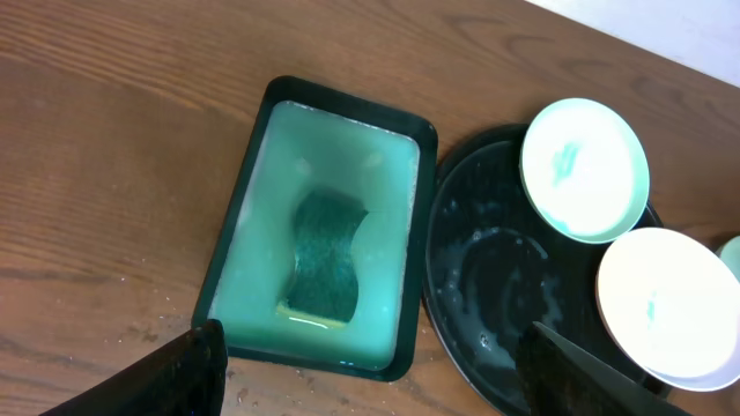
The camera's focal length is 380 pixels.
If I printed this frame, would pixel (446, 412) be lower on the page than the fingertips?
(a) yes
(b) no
a
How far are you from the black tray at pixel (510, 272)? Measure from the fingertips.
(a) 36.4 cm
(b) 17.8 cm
a
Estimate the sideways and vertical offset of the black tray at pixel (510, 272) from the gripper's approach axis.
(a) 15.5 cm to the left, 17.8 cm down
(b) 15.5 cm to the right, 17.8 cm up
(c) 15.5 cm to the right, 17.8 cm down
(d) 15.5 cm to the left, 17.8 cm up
c
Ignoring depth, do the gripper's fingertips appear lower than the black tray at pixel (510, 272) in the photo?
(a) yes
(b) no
a
